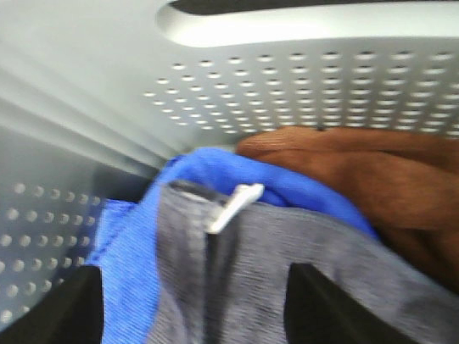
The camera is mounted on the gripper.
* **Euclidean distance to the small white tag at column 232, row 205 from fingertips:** 4.0 centimeters
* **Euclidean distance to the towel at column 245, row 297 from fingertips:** 5.1 centimeters
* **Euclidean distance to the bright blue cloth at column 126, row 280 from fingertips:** 6.2 centimeters
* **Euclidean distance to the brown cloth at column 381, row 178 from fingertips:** 10.7 centimeters
